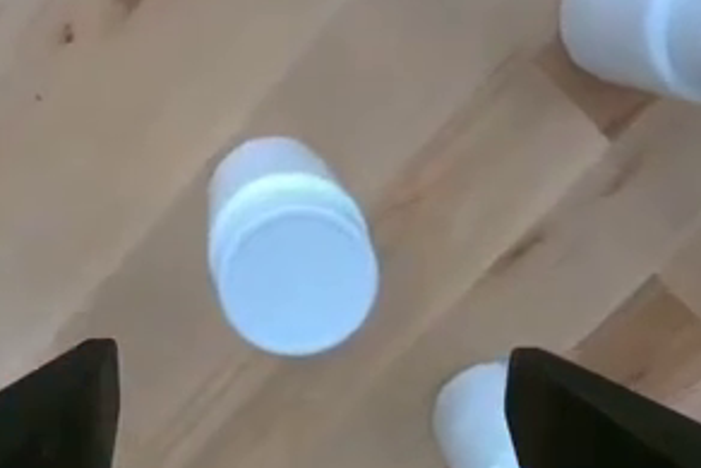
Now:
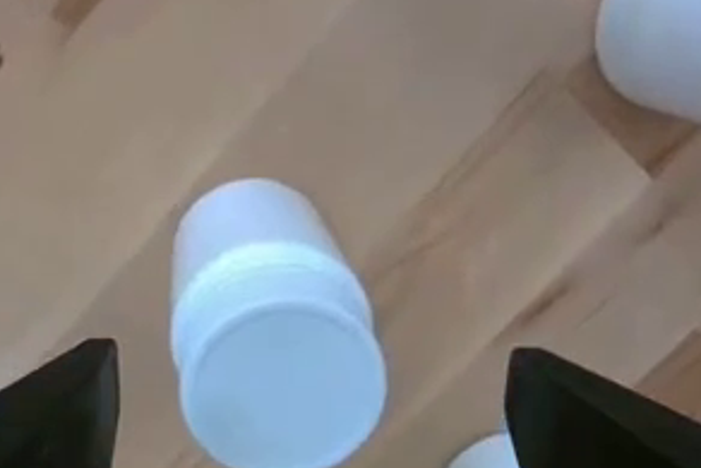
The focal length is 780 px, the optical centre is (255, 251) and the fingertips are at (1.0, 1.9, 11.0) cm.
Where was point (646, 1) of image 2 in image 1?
out of view
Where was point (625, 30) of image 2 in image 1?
[579, 13]
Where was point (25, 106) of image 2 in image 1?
[89, 73]
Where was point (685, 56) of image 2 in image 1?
[622, 33]
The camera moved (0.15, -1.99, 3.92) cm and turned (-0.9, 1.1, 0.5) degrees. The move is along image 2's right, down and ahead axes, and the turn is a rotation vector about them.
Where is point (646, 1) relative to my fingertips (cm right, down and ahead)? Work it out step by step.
Same point in image 1: out of view, so can't triangulate
Depth ≈ 16.7 cm
Right of the camera = (x - centre x) * depth / focal length = (646 - 255) * 16.7 / 780 = 8.4 cm
Down from the camera = (y - centre y) * depth / focal length = (1 - 251) * 16.7 / 780 = -5.4 cm
From the fingertips = (right, down, depth) - fingertips = (8.4, -5.4, 16.7) - (1.0, 1.9, 11.0) = (7.4, -7.3, 5.7) cm
If I closed now, would that point be between the fingertips? no
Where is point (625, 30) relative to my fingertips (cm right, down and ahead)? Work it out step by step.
Same point in image 1: (579, 13)
Lens distortion: small
Corrected for the turn = (579, 13) rotated by (0.9, -1.1, -0.5) degrees = (561, -1)
Shift in x = 561 - 625 = -64 px
Pixels from centre = 561 - 255 = 306 px
Depth = (focal length * move right - pixels from centre * move ahead) / shift = (780 * 0.15 - 306 * 3.92) / (-64) = (117 - 1199.52) / (-64) = -1082.52 / (-64) = 16.9 cm
Right of the camera = (x - centre x) * depth / focal length = (625 - 255) * 16.9 / 780 = 8.0 cm
Down from the camera = (y - centre y) * depth / focal length = (30 - 251) * 16.9 / 780 = -4.8 cm
From the fingertips = (right, down, depth) - fingertips = (8.0, -4.8, 16.9) - (1.0, 1.9, 11.0) = (7.0, -6.7, 5.9) cm
If I closed now, would that point be between the fingertips? no
